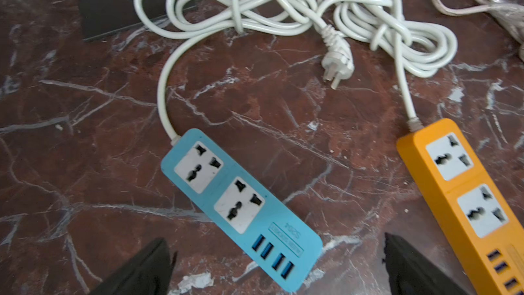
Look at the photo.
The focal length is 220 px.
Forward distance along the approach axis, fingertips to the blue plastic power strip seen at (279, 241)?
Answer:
6.2 centimeters
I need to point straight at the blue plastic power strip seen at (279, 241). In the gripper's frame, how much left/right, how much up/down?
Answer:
right by 0.2 centimeters, then down by 7.9 centimeters
